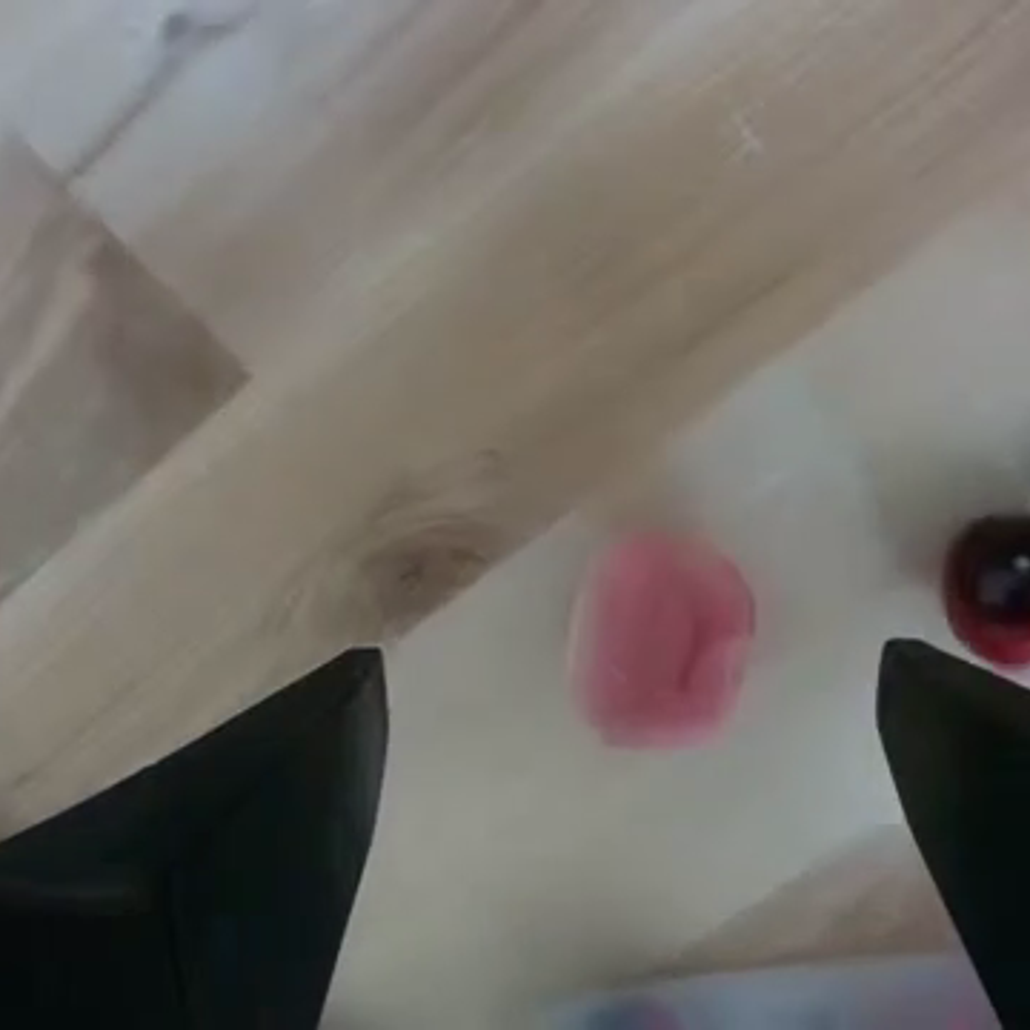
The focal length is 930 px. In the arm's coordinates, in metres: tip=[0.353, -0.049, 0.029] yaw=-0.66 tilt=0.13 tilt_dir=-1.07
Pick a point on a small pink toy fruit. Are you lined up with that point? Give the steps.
Small pink toy fruit: pixel (662, 636)
Going straight down, the gripper lands at: (579, 548)
Offset right in the image ≈ 0.010 m
Offset up in the image ≈ -0.009 m
Image right, in the arm's axes = (cos(yaw), sin(yaw)) = (cos(-0.66), sin(-0.66)) = (0.790, -0.613)
Image up, in the arm's axes = (-sin(yaw), cos(yaw)) = (0.613, 0.790)
Move = offset right × image right + offset up × image up = 0.010 × (0.790, -0.613) + (-0.009) × (0.613, 0.790) = (0.002, -0.013) m
New position = tip + move = (0.353, -0.049) + (0.002, -0.013) = (0.355, -0.062) m
Length of the move = √(0.002² + (-0.013)²) = 0.013 m
Lined up (within 0.02 m)? 0.013 < 0.02, so yes
